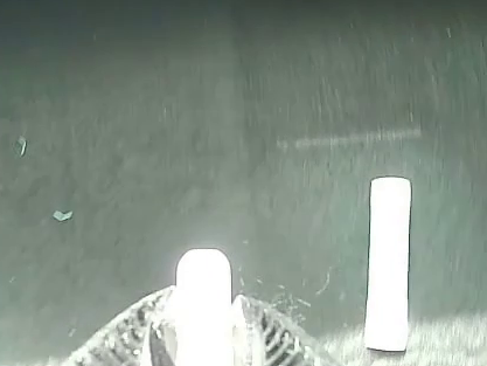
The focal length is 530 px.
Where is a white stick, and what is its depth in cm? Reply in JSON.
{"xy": [385, 327], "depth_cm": 28.4}
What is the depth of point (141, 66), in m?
0.299
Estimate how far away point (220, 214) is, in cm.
29.1
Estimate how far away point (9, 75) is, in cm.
29.9
